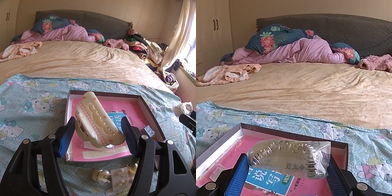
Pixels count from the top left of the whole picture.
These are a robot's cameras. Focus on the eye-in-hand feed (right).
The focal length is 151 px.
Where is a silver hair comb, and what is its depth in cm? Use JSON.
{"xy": [287, 157], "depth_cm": 10.5}
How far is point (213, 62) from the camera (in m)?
2.35
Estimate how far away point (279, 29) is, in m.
1.38
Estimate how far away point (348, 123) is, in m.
0.46
